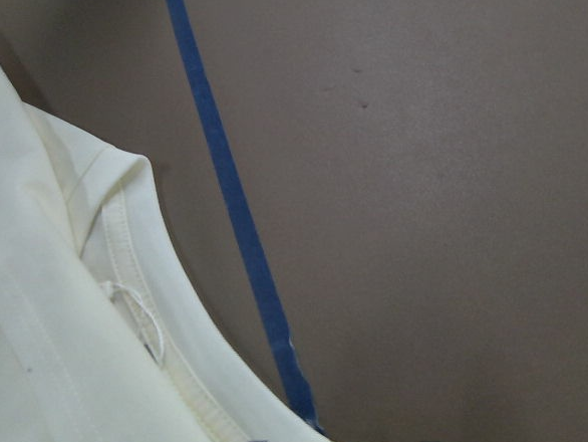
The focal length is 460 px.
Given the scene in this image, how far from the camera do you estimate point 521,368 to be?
173 millimetres

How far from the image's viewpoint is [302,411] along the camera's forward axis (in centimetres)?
18.3

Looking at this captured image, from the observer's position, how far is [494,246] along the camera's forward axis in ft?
0.626

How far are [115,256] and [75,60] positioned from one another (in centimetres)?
12.8

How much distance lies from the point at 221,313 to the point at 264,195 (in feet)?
0.188

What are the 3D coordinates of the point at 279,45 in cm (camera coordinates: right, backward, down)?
(-0.8, -24.7, -9.4)

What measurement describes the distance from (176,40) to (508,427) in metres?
0.247

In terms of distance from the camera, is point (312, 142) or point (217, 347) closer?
point (217, 347)

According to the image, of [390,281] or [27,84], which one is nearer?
[390,281]

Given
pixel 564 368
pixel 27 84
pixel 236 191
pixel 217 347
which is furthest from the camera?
pixel 27 84

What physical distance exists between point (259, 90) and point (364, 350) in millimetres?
138

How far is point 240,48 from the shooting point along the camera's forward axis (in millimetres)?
251

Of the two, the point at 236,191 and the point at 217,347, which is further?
the point at 236,191

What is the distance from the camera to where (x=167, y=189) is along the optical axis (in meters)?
0.229

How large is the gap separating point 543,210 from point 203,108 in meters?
0.169

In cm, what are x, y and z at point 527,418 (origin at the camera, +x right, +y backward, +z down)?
(8.5, -16.7, 7.2)

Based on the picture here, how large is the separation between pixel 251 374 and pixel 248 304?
2.9 centimetres

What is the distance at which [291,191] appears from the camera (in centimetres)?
21.6

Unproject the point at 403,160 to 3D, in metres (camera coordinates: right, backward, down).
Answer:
(0.050, -0.212, -0.028)

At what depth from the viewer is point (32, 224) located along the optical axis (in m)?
0.214

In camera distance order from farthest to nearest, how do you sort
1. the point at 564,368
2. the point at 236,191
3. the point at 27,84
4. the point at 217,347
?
the point at 27,84
the point at 236,191
the point at 217,347
the point at 564,368

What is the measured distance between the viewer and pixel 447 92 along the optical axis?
21.9 cm

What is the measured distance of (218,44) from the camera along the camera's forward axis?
0.255m
